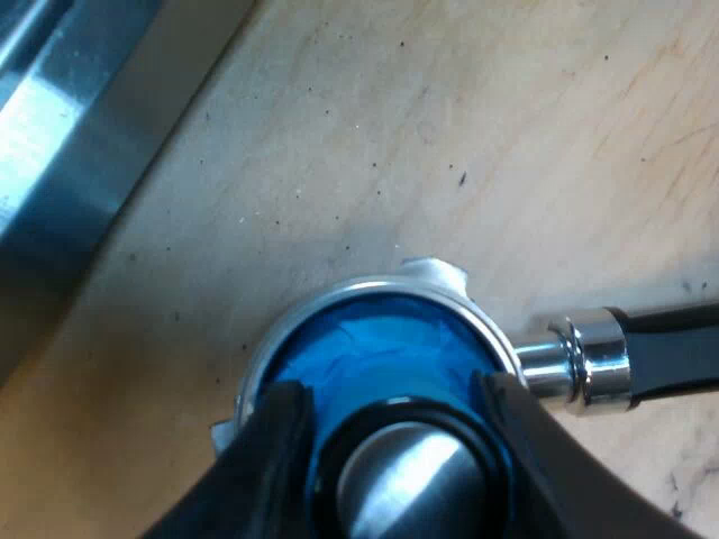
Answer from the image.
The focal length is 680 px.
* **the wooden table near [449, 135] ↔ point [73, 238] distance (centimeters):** 8.9
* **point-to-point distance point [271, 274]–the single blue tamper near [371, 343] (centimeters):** 3.9
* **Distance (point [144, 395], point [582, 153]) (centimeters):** 12.0
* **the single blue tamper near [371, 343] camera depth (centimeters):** 13.0
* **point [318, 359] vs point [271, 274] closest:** point [318, 359]
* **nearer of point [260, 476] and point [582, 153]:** point [260, 476]
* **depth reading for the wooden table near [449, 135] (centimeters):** 16.6
